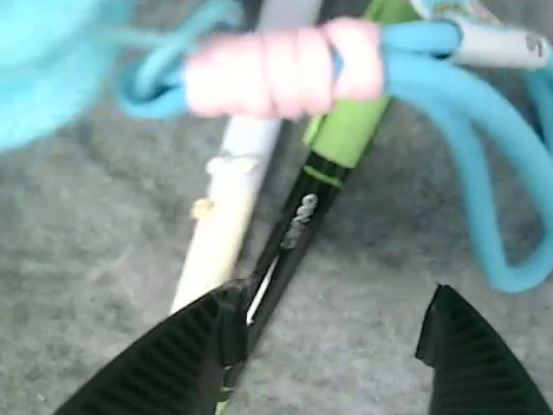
**Question:** As seen in the photo, which lies farther from the camera: the spot at [44, 168] or the pink wrap @ [281, 71]? Use a full sentence.
**Answer:** Between the pink wrap @ [281, 71] and the spot at [44, 168], the one that lies farther from the camera is the spot at [44, 168].

**Question:** The spot at [485, 251] nearer to the lens than the spot at [516, 304]? Reply YES or NO.
**Answer:** YES

**Question:** What depth would a depth sensor at the camera report for the spot at [105, 384]? [centimetres] Use a full sentence.
**Answer:** Seen from the camera, the spot at [105, 384] lies at a depth of 9.3 cm.

**Question:** What's the difference between how far the spot at [105, 259] is and how far the spot at [80, 60] is from the camera? [centimetres] Use a full sentence.
**Answer:** Depth-wise, the spot at [105, 259] exceeds the spot at [80, 60] by 7.6 cm.

**Question:** distance camera the spot at [376, 207]
[centimetres] Use a full sentence.
**Answer:** The depth of the spot at [376, 207] is 14.0 cm.

